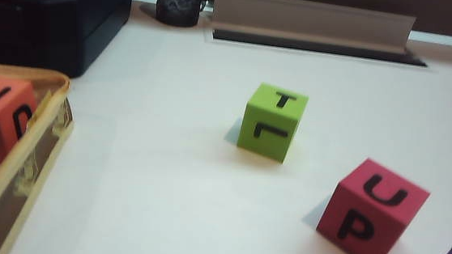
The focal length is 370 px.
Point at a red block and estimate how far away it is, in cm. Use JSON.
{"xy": [371, 213], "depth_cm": 25.7}
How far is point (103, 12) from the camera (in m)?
0.470
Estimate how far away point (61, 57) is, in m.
0.408
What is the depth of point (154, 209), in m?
0.290
